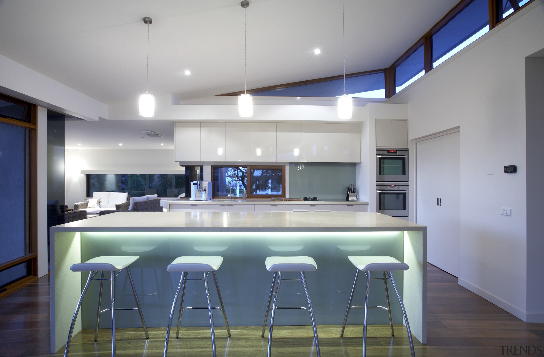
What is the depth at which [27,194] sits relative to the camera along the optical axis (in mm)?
3365

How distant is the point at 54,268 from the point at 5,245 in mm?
1827

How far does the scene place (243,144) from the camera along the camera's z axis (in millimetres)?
4633

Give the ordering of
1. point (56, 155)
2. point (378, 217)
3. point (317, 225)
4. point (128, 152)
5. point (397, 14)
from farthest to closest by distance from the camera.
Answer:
point (128, 152) → point (56, 155) → point (397, 14) → point (378, 217) → point (317, 225)

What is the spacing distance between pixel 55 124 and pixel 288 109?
3.45 meters

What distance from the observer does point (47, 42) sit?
2.54 m

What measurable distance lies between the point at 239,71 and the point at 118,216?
8.59 feet

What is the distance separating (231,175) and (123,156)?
17.3 ft

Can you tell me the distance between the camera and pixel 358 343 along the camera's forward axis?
2059 millimetres

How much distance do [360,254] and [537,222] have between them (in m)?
1.57

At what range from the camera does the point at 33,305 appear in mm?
2656

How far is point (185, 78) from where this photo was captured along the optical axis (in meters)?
3.85

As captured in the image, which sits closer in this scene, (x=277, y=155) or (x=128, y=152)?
(x=277, y=155)

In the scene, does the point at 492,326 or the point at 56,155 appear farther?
the point at 56,155

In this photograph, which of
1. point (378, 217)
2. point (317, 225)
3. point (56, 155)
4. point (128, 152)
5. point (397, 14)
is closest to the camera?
point (317, 225)

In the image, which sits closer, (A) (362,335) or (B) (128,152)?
(A) (362,335)

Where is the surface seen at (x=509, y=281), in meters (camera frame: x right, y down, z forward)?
(2.21, 0.95, 2.46)

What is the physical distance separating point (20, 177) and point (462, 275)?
18.0 ft

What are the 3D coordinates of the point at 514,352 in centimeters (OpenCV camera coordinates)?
(177, 127, 193)

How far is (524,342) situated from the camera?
6.65 feet

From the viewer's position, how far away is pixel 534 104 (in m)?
2.31

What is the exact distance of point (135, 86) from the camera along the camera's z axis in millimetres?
3787

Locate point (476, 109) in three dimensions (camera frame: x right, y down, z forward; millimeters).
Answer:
(2213, -750, 2869)
